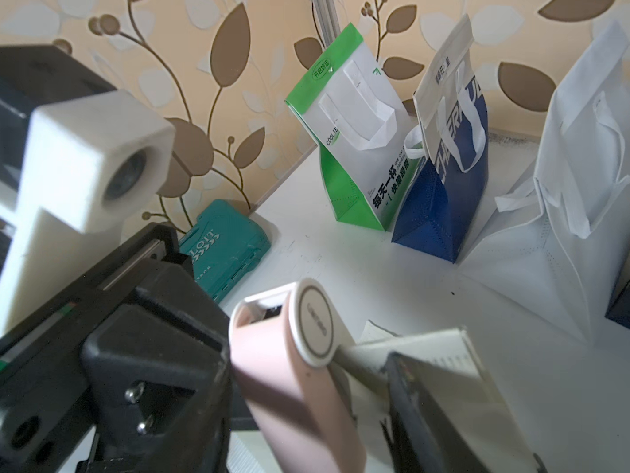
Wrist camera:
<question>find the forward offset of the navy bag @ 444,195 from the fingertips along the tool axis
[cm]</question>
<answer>About 29.6 centimeters along the axis.</answer>
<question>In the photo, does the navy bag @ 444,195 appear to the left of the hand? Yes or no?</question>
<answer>No</answer>
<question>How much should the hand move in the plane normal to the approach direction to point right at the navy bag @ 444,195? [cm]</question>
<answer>Go 17.9 centimeters to the right and 7.1 centimeters down.</answer>
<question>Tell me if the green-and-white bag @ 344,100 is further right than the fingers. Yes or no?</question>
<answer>Yes</answer>
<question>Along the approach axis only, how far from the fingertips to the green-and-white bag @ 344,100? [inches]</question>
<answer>16.7 inches.</answer>
